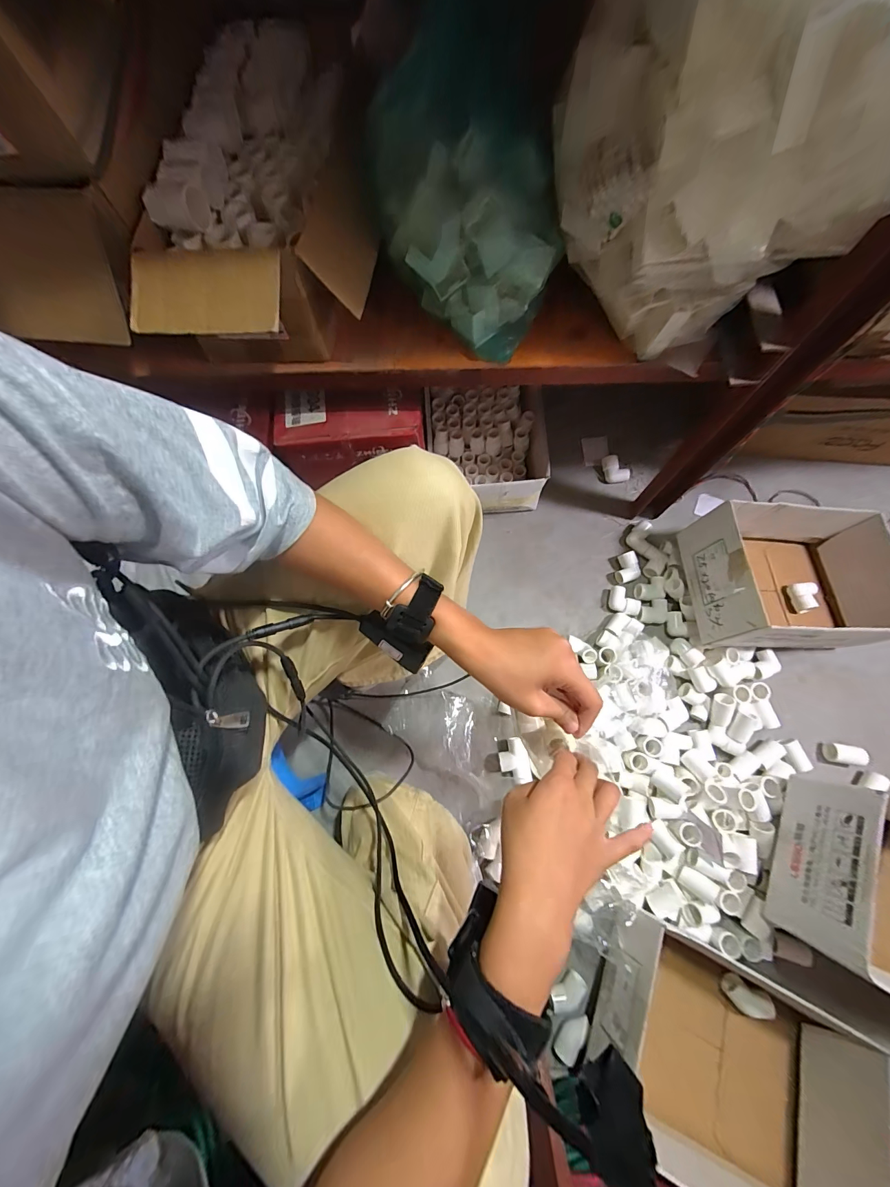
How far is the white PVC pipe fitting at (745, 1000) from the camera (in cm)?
55.8
